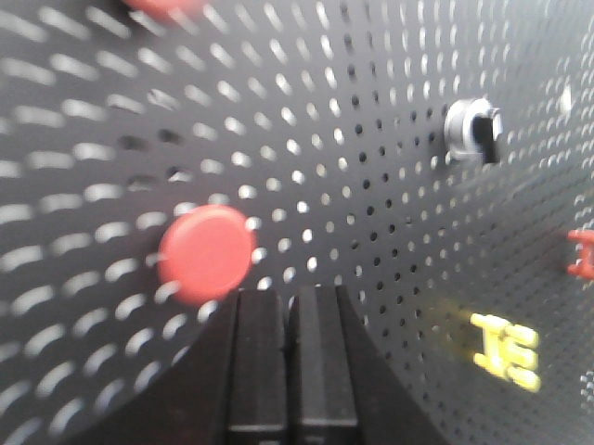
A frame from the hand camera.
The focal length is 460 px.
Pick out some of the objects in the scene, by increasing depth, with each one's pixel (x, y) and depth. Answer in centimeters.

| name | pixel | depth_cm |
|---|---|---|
| red round knob | [207, 250] | 18.5 |
| silver and black knob | [472, 128] | 29.1 |
| black perforated metal panel | [432, 161] | 29.6 |
| yellow plastic clip | [508, 354] | 31.7 |

